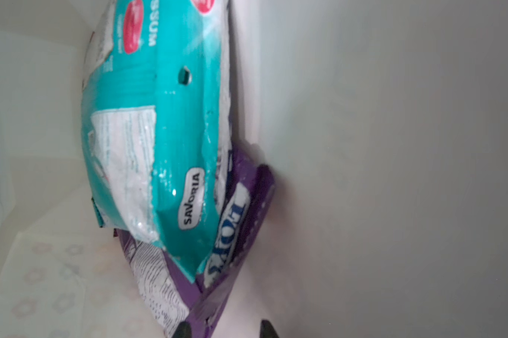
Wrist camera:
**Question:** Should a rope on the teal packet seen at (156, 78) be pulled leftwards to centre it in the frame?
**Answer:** no

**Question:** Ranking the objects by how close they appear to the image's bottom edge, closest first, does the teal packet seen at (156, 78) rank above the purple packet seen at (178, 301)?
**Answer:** no

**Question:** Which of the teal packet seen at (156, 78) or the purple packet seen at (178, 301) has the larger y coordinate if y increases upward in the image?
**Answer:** the teal packet

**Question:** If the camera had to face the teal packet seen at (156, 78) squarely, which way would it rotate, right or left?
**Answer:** left

